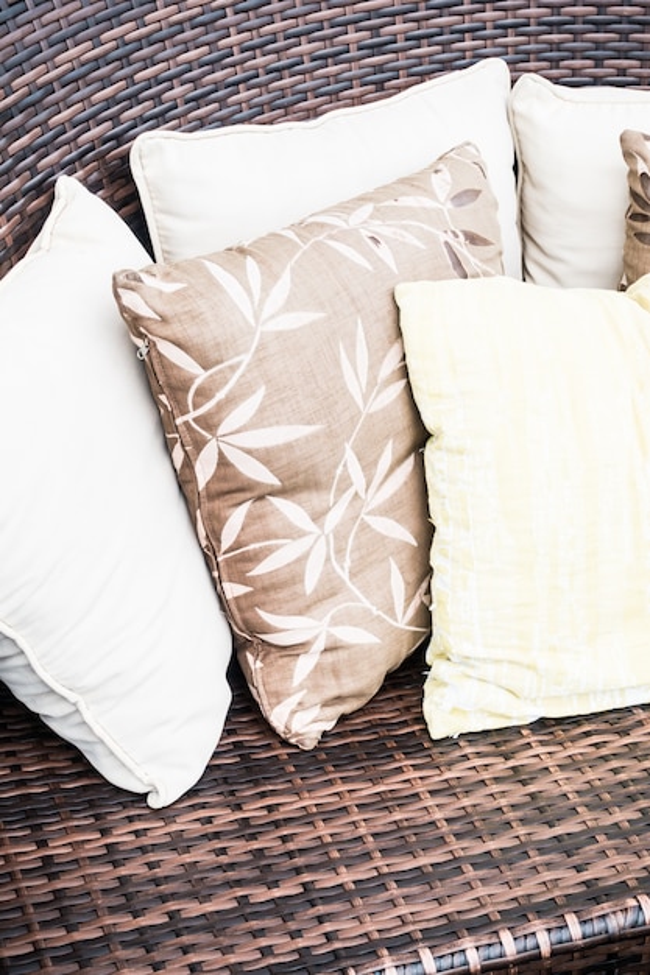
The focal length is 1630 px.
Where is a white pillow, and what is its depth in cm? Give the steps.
Position in the image: (321, 164)
Edge pixels: (144, 198), (508, 123)
Size in the image = √((508 − 144)² + (198 − 123)²) = 372 px
Physical size ≈ 38.3 cm
Distance = focal length × physical size ÷ size in the image = 1630 × 38.3 ÷ 372 = 167.8 cm
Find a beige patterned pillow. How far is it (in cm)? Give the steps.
Position in the image: (312, 430)
Edge pixels: (289, 739), (326, 211)
Size in the image = √((326 − 289)² + (739 − 211)²) = 529 px
Physical size ≈ 49.2 cm
Distance = focal length × physical size ÷ size in the image = 1630 × 49.2 ÷ 529 = 151.6 cm
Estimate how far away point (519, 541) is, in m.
1.530
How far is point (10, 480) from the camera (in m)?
1.370
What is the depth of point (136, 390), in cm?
151.6
